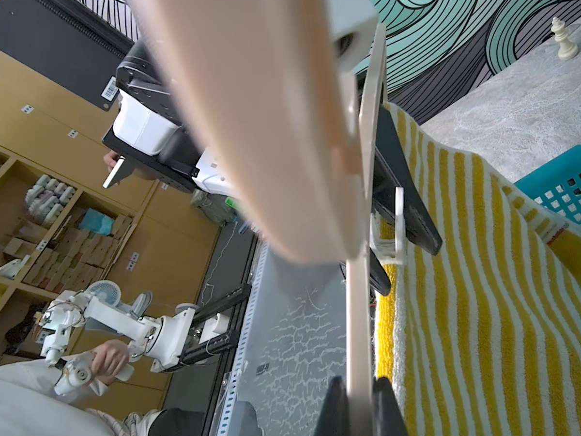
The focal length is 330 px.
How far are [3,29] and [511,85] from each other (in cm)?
95.0

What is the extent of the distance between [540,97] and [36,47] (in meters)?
0.937

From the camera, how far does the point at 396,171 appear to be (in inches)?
6.63

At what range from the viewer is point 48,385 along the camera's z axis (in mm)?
1007

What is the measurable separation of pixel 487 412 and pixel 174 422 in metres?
0.916

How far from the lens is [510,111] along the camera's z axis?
45.7 centimetres

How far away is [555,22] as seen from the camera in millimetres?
387

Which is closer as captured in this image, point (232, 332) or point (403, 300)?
point (403, 300)

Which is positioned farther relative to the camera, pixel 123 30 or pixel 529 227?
pixel 123 30

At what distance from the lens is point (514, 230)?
0.747ft

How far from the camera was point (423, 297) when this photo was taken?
0.601 ft

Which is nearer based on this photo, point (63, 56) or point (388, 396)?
point (388, 396)

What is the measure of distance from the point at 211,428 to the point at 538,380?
71.8 cm

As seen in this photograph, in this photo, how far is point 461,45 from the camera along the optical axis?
541 millimetres

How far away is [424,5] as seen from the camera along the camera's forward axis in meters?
0.509

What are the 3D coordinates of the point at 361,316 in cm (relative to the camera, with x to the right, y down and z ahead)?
(2.1, 2.6, 9.1)

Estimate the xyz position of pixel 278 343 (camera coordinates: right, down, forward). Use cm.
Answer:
(-1.8, 23.7, 68.6)
